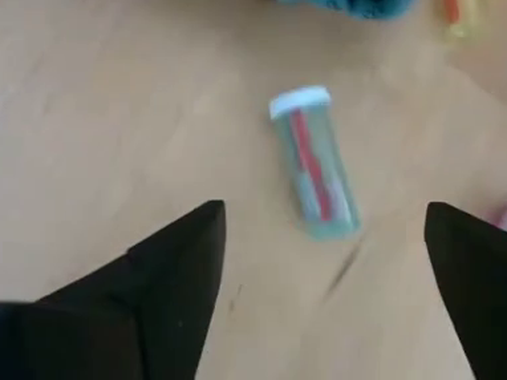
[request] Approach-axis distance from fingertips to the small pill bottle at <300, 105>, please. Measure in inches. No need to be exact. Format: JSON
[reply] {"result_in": 4}
